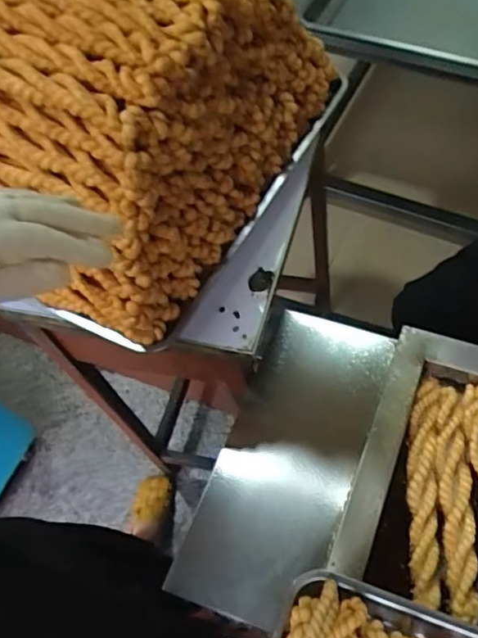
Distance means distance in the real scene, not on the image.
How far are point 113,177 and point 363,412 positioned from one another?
493mm

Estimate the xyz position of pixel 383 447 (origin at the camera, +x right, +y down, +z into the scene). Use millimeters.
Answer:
(202, 181, 735)

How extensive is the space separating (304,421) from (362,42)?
0.825m

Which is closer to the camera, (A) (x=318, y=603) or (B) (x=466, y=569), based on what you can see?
(A) (x=318, y=603)

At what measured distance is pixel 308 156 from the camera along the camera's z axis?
884 mm

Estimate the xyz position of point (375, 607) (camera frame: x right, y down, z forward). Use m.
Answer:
(0.152, 0.324, 0.573)

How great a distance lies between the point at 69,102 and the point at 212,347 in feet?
1.075

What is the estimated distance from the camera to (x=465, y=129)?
68.98 inches

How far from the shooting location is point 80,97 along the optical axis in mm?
609

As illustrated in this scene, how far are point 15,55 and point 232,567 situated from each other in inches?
25.75

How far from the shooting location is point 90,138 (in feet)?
2.041

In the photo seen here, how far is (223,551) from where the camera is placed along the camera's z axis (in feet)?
2.393

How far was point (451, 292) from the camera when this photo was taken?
3.479 feet

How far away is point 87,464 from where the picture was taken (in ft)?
5.145

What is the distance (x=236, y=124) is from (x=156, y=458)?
915mm

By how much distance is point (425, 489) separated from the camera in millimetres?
718

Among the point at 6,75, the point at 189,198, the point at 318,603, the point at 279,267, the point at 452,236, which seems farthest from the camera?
the point at 452,236

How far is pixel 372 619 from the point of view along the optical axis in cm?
55.9

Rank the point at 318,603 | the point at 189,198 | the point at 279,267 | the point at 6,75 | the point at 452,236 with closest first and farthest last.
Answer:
1. the point at 318,603
2. the point at 6,75
3. the point at 189,198
4. the point at 279,267
5. the point at 452,236

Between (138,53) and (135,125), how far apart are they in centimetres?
7.7

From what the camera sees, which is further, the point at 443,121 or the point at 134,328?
the point at 443,121

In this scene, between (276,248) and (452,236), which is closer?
(276,248)

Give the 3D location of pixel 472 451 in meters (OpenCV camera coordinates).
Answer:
(0.334, 0.190, 0.735)
